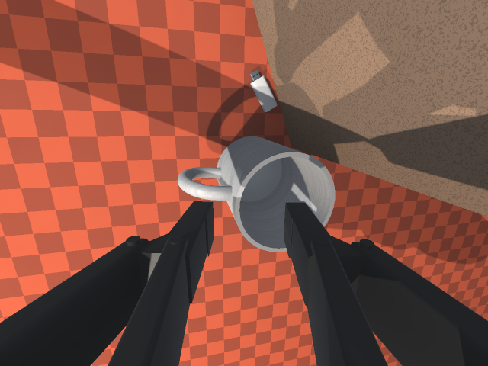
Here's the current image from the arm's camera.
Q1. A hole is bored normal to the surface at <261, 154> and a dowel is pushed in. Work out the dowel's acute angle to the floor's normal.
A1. 90 deg

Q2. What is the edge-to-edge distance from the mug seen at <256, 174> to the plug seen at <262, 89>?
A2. 2.5 centimeters

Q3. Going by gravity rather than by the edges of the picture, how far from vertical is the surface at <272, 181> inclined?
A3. 90 deg

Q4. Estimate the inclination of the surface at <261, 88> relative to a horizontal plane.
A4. 1 deg

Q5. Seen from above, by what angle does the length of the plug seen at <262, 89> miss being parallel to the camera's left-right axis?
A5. 60 deg

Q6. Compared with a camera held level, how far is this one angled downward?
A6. 68 deg

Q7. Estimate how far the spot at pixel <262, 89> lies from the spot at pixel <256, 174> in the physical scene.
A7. 8.2 centimeters

